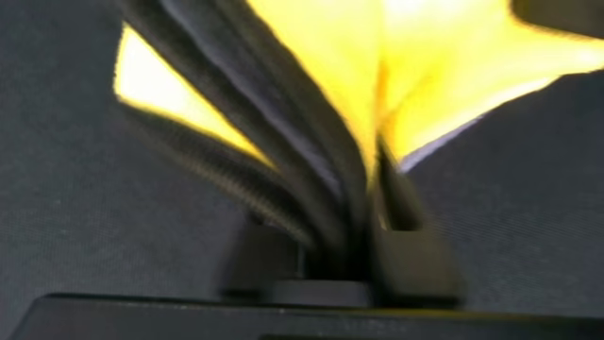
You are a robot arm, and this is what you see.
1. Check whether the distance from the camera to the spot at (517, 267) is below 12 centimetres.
No.
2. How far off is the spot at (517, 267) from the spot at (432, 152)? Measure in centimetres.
9.0
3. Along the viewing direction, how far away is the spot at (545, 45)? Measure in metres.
0.135
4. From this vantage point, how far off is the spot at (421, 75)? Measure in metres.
0.135
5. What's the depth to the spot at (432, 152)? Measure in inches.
6.3
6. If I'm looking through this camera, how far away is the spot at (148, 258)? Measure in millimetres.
165
